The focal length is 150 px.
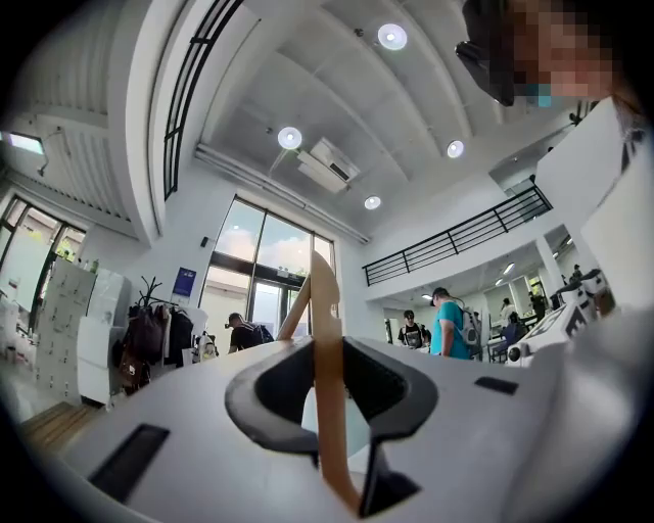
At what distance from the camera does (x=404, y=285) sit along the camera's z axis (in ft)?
14.360

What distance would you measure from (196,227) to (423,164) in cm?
688.4

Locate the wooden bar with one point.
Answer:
(324, 378)

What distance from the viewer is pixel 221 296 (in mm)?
2608

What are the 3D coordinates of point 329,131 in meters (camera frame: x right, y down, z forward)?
(0.132, -3.515, 3.466)

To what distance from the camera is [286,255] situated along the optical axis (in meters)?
4.087

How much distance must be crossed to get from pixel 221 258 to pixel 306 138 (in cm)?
378.5

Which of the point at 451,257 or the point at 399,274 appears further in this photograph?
the point at 399,274

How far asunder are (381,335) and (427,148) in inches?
264.50

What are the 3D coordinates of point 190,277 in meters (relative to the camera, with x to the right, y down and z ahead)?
(-2.257, 0.290, 2.103)

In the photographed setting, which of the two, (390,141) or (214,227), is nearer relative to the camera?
(214,227)

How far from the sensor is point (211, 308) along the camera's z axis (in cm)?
238.9

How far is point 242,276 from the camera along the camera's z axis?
10.042 feet

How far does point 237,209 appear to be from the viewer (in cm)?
349.9

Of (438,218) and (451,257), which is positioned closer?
(451,257)

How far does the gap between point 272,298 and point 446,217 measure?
5409 mm

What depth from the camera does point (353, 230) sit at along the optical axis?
216.41 inches

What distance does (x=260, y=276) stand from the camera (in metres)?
3.296
